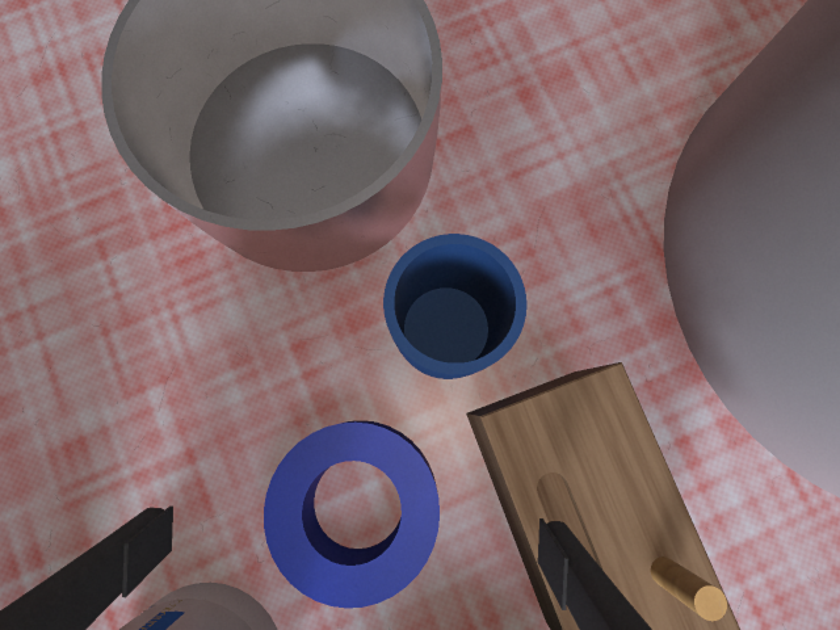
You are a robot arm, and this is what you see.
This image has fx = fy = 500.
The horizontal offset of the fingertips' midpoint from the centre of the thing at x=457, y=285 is 64 mm.
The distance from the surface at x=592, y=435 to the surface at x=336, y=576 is 91 mm.
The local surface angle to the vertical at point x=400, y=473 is 90°.
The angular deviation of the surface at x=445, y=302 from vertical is 90°.
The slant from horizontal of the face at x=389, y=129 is 0°.
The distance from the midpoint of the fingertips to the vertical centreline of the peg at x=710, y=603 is 81 mm.
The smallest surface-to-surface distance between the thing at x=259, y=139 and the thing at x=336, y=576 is 57 mm.
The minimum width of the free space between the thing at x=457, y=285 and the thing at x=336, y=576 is 22 mm.
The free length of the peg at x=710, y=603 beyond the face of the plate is 22 mm.
